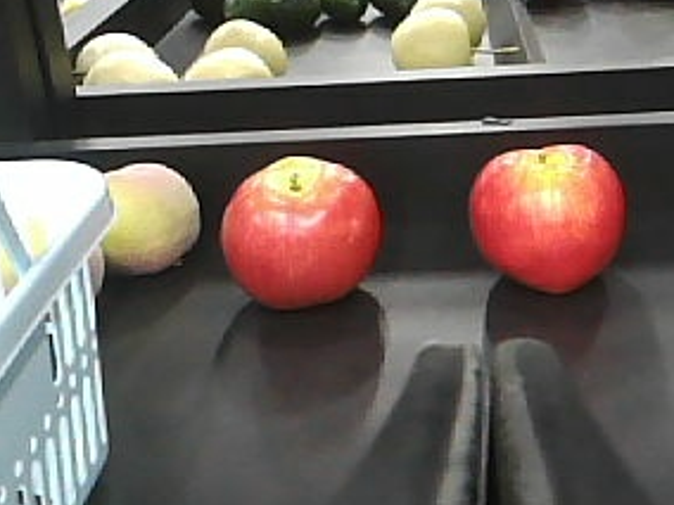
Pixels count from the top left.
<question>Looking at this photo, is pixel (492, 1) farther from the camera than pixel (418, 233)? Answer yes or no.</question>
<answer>yes</answer>
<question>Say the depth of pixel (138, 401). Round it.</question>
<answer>68 cm</answer>
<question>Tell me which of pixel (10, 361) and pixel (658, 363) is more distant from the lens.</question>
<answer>pixel (658, 363)</answer>
